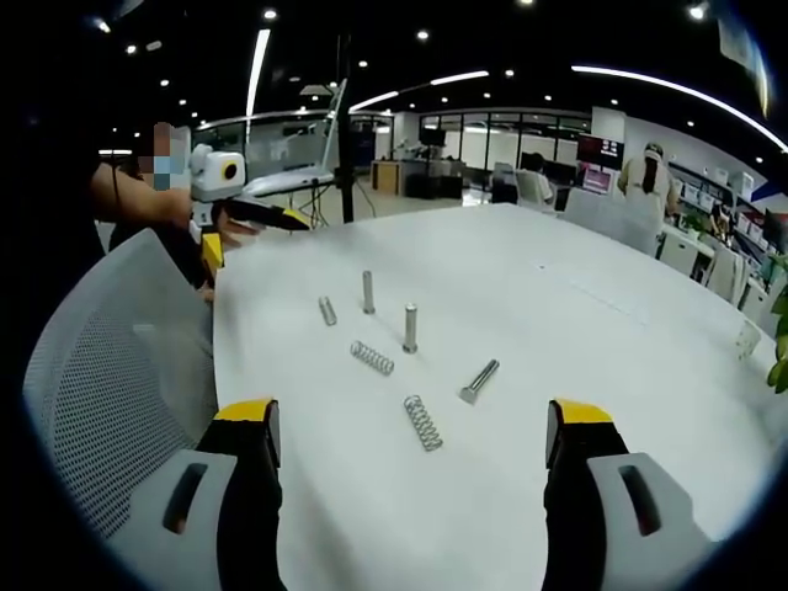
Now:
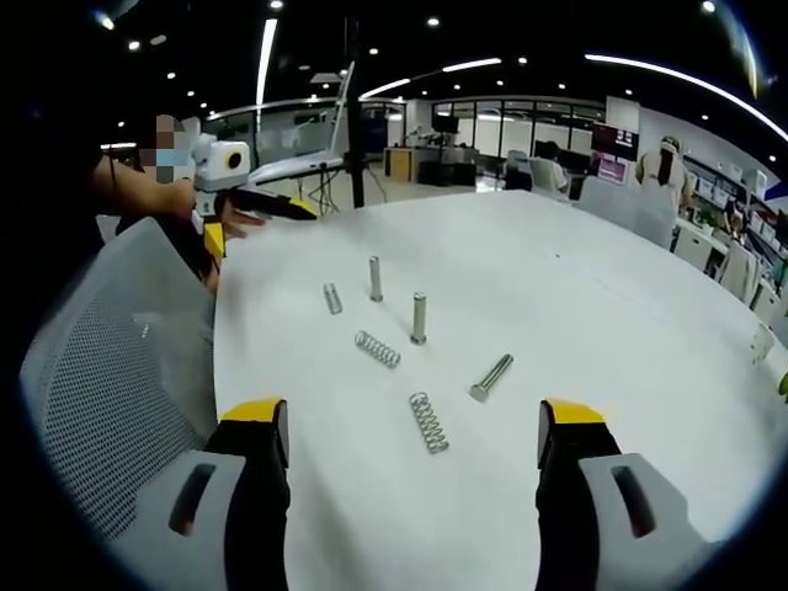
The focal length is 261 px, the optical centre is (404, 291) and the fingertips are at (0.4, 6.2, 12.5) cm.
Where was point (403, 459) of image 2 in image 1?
[397, 461]
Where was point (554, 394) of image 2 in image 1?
[559, 395]
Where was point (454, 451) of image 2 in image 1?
[448, 449]
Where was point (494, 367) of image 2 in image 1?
[481, 371]
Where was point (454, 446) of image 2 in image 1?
[447, 445]
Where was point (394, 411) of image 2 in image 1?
[388, 415]
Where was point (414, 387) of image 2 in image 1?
[408, 391]
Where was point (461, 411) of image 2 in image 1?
[452, 413]
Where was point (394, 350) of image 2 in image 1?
[388, 358]
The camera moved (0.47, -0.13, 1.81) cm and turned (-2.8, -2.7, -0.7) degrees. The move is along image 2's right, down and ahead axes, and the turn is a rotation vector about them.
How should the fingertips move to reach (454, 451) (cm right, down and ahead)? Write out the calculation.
In image 1: (448, 449)
Lens distortion: noticeable, but triangulation still works here
With the camera's turn undone = (448, 449) rotated by (2.8, 2.7, 0.7) degrees = (458, 434)
Disparity in y = 434 - 451 = -17 px
Pixels from centre = 434 - 291 = 143 px
Depth = (focal length * move down - pixels from centre * move ahead) / disparity = (261 * (-0.13) - 143 * 1.81) / (-17) = (-33.93 - 258.83) / (-17) = -292.76 / (-17) = 17.2 cm
Right of the camera ~ 3.9 cm
Down from the camera ~ 12.3 cm
From the fingertips = (right, down, depth) - fingertips = (3.9, 12.3, 17.2) - (0.4, 6.2, 12.5) = (3.5, 6.1, 4.7) cm
If I closed now, would that point be between the fingertips? no
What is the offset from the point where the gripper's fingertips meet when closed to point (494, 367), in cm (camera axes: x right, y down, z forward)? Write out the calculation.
In image 1: (481, 371)
Lens distortion: small
With the camera's turn undone = (481, 371) rotated by (2.8, 2.7, 0.7) degrees = (492, 359)
Disparity in y = 359 - 367 = -8 px, too small to triangulate
Depth by eye ~ 24.0 cm
Right of the camera ~ 8.8 cm
Down from the camera ~ 7.5 cm
From the fingertips = (right, down, depth) - fingertips = (8.8, 7.5, 24.0) - (0.4, 6.2, 12.5) = (8.4, 1.3, 11.5) cm
If I closed now, would that point be between the fingertips? no
